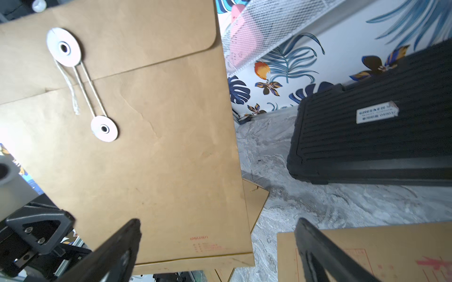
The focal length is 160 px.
Whether the file bag at <137, 136> is to the gripper's right. -> no
Tell me whether the hand should shift up or down, as the wrist camera sees it, to point at the file bag at <137, 136>. -> up
What is the forward (approach-axis) distance from the jaw tips to the file bag at <137, 136>, in metres? -> 0.094
